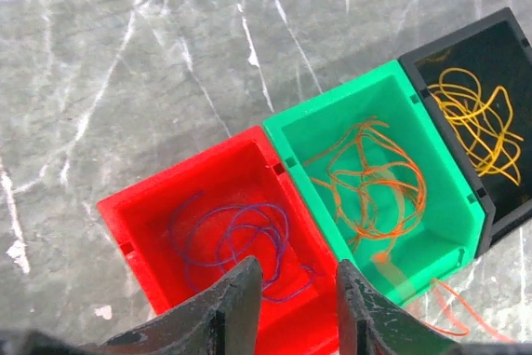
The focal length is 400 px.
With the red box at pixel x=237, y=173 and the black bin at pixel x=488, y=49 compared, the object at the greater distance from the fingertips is the black bin.
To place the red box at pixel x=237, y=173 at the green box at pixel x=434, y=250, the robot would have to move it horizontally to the right in the image.
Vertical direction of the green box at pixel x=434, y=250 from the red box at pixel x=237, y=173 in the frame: down
